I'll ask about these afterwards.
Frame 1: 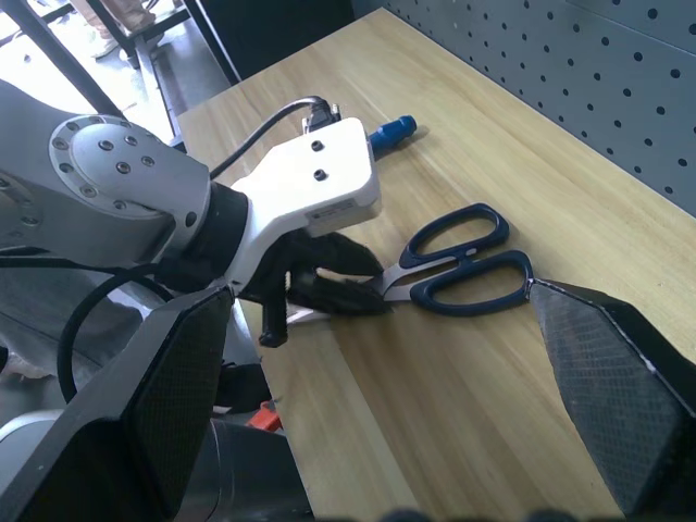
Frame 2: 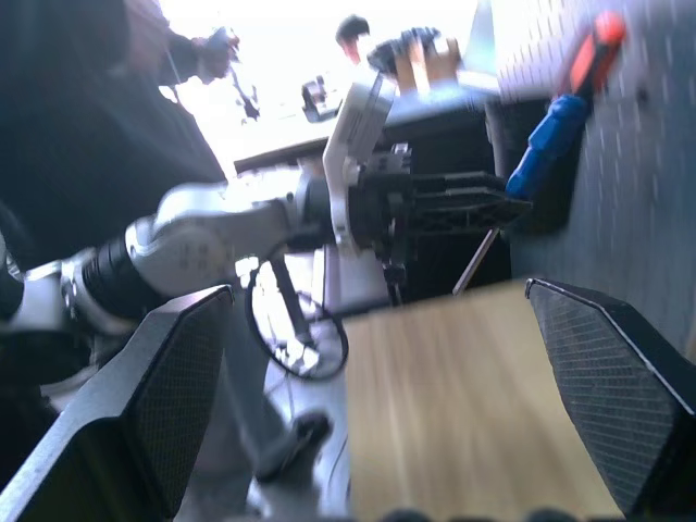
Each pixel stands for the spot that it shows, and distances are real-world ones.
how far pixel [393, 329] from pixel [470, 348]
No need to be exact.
11 centimetres
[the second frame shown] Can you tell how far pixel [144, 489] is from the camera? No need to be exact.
7 centimetres
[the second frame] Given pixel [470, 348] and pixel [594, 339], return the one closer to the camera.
Pixel [594, 339]
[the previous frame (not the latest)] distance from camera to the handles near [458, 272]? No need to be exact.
28 centimetres
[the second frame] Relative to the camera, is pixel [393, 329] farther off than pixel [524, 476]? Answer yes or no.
Yes
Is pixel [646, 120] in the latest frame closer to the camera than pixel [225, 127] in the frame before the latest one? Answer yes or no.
Yes
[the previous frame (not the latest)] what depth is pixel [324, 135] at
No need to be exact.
23 centimetres
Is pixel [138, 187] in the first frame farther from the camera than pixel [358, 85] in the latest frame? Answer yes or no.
No
